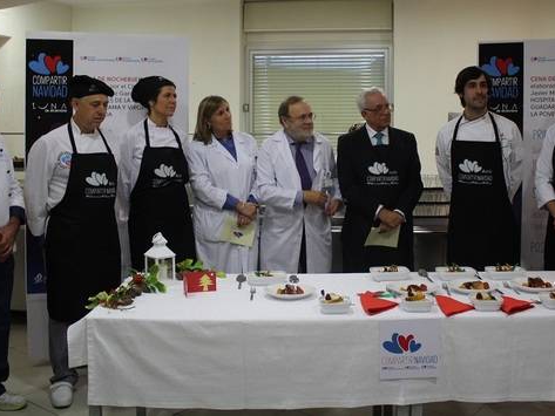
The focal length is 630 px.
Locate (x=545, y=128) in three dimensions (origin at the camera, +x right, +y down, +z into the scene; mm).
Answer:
(1658, -494, 3857)

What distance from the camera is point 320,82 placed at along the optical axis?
702 cm

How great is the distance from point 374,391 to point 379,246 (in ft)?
4.13

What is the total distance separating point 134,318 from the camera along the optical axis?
2033 millimetres

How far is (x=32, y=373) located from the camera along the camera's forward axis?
366 cm

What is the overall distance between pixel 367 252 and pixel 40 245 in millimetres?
1803

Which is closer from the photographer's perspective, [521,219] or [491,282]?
[491,282]

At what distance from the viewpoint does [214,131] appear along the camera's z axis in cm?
343

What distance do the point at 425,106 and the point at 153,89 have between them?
402 cm

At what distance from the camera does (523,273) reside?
2.62m

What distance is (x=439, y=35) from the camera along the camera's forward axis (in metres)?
6.50

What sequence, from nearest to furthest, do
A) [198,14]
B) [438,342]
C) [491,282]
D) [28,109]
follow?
[438,342] < [491,282] < [28,109] < [198,14]

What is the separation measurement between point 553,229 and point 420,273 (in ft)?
3.43

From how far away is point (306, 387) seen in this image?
2034mm

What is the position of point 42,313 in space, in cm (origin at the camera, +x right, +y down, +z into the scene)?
(-134, 60, 361)

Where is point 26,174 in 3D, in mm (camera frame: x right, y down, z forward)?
(-1213, -164, 3047)

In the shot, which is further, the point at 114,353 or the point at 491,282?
the point at 491,282

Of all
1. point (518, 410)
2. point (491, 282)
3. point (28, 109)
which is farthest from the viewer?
point (28, 109)

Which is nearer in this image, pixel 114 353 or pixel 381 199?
pixel 114 353

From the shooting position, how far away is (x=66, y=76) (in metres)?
3.59

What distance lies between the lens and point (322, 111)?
706cm

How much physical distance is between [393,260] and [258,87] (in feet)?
14.1

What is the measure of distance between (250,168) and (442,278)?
51.9 inches
